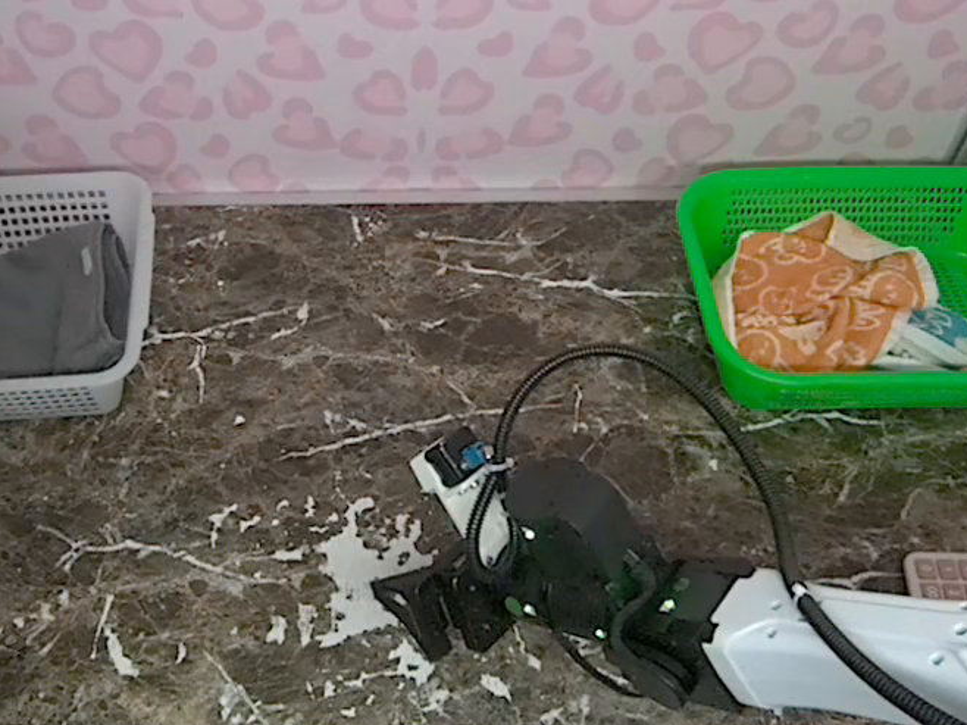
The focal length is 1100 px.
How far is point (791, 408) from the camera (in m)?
1.041
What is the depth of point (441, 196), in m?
1.255
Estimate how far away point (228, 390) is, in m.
1.069
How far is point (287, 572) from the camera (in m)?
0.952
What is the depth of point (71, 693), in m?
0.883
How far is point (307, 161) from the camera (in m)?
1.230
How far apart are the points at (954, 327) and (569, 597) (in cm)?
61.5
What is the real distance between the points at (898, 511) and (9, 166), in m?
0.968
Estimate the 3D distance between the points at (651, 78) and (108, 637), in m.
0.761
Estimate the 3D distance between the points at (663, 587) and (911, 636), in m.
0.181
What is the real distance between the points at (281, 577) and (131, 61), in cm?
53.9
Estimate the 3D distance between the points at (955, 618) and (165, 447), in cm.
69.3
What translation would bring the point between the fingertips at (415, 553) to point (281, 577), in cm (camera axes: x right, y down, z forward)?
-11.1, 4.1, 8.6
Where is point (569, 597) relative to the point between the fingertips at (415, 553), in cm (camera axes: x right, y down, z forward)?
9.3, -0.7, -14.9
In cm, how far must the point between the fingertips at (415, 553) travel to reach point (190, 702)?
21.8
